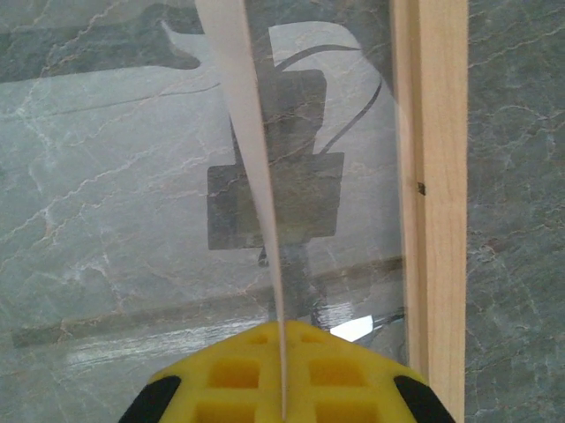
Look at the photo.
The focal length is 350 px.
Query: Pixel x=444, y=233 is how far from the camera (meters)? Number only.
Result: 0.144
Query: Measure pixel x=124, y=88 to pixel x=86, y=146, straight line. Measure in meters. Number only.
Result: 0.030
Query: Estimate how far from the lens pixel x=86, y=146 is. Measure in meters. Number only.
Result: 0.149
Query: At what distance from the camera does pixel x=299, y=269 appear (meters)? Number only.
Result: 0.170
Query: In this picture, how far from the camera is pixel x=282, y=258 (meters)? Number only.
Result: 0.168
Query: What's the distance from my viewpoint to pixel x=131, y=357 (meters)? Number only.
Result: 0.178
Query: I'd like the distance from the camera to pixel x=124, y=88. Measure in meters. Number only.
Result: 0.143
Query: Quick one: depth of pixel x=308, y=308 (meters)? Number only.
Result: 0.177
